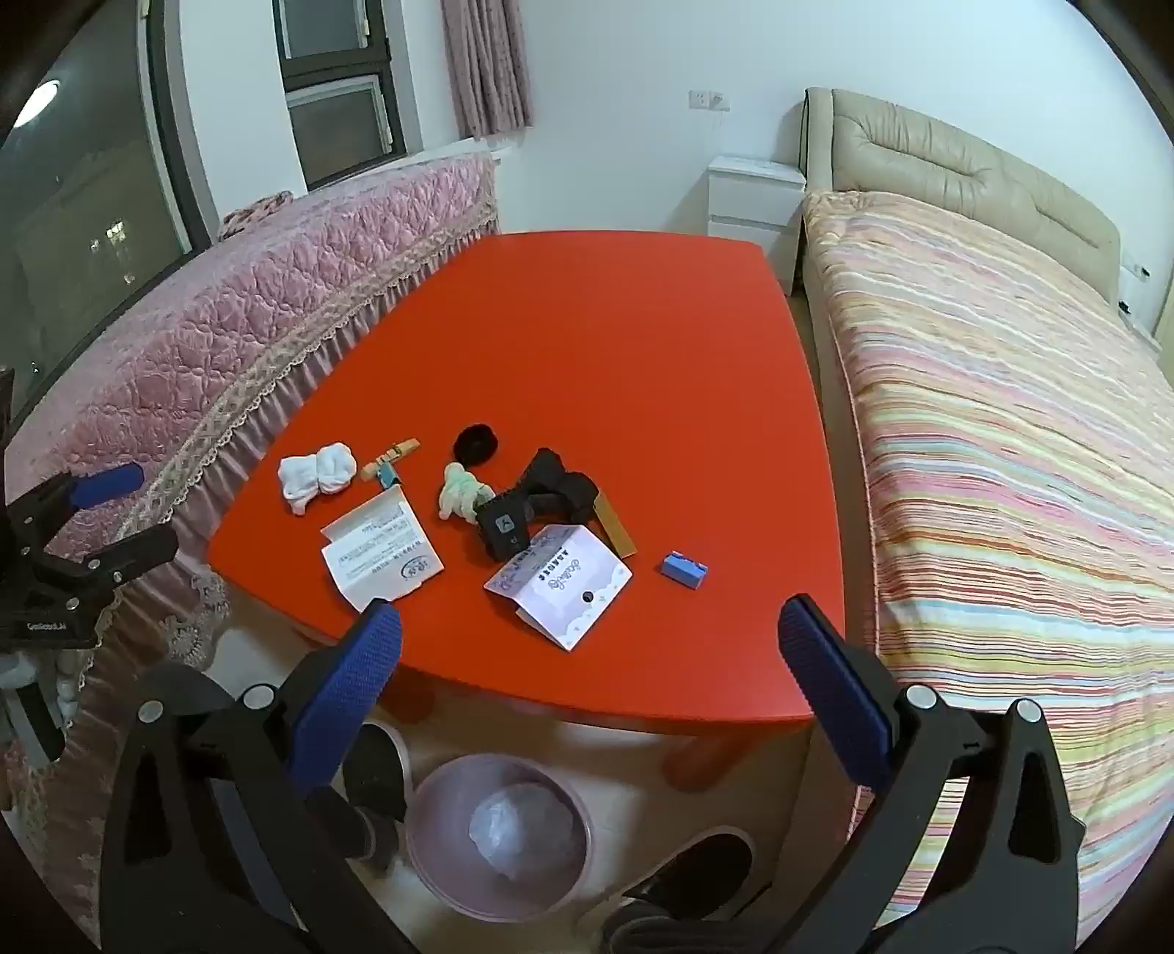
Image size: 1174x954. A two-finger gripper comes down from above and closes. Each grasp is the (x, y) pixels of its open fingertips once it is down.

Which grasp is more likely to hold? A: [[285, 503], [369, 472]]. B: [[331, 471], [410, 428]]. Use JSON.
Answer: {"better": "A", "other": "finger_hits_object"}

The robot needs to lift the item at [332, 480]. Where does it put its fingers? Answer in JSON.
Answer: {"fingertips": [[285, 504], [365, 462]]}

